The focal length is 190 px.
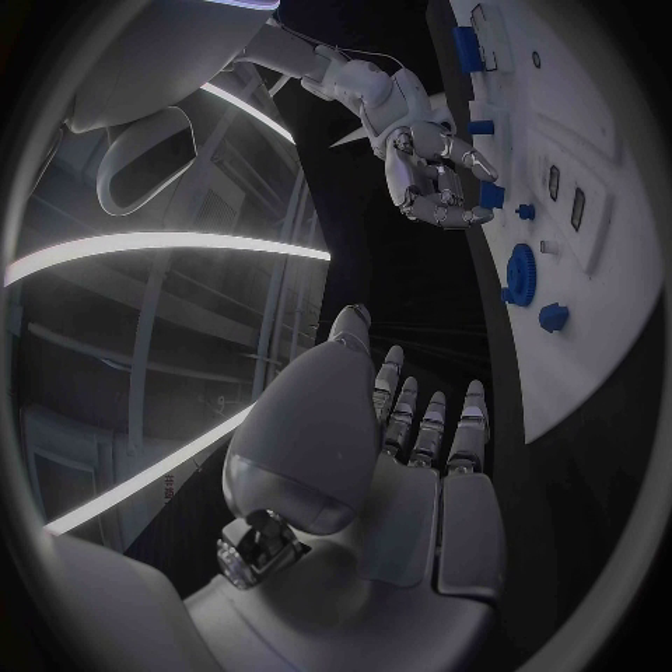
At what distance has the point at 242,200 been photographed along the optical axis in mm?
2012

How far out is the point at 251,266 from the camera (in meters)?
2.248

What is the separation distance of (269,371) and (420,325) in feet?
5.481

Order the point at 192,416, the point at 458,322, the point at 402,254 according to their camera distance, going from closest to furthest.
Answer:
the point at 458,322 → the point at 402,254 → the point at 192,416

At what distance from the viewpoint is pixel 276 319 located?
2.197m

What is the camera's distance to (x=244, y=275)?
2186mm

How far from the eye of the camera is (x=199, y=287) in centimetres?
177.1

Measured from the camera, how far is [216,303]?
6.353 ft

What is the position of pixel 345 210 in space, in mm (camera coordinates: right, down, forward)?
(42, -831, 1442)

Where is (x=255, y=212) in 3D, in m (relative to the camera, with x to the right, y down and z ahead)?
(-1.102, -1.310, 2.162)

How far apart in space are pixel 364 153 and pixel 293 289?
159.7 centimetres

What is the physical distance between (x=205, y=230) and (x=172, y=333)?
96.6 centimetres

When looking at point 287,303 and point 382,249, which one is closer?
point 382,249

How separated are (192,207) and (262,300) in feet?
4.154

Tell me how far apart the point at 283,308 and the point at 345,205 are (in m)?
1.235

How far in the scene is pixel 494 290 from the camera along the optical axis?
295 millimetres

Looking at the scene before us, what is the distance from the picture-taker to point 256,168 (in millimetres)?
2099

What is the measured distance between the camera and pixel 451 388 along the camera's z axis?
0.803 metres

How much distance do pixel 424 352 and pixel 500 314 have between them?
750 millimetres

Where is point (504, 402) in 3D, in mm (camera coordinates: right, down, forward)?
(267, 85, 235)

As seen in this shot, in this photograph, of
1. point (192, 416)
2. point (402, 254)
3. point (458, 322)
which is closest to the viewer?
point (458, 322)

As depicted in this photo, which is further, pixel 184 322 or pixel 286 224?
pixel 286 224

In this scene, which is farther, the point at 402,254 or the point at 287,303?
the point at 287,303
